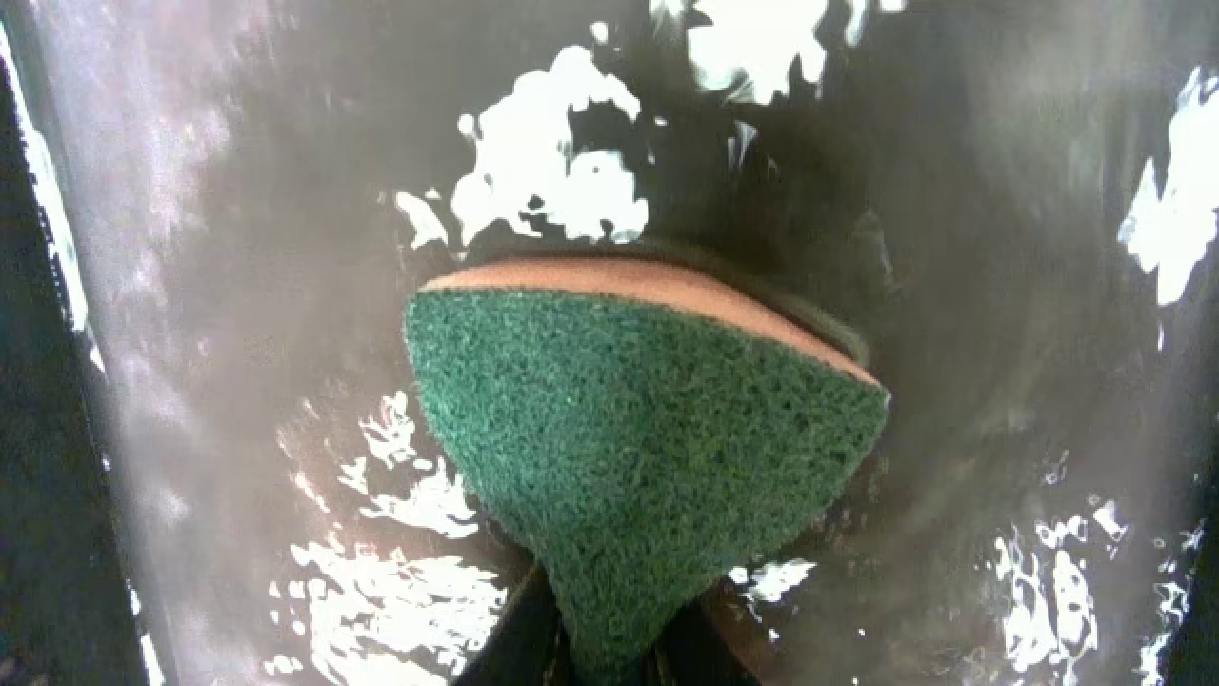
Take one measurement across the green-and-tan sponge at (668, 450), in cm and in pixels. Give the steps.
Real size ≈ 3.7 cm
Opposite edges: (541, 290), (752, 556)
Size in pixels = sqrt((752 - 541)^2 + (556 - 290)^2) = 340 px
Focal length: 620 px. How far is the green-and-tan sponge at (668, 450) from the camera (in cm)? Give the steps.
Distance = focal length * real size / size in pixels = 620 * 3.7 / 340 = 6.7 cm
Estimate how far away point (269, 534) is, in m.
0.112
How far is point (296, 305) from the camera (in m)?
0.099
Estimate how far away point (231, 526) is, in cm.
11.3
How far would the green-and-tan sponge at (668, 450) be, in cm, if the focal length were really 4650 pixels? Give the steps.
Distance = focal length * real size / size in pixels = 4650 * 3.7 / 340 = 50.6 cm
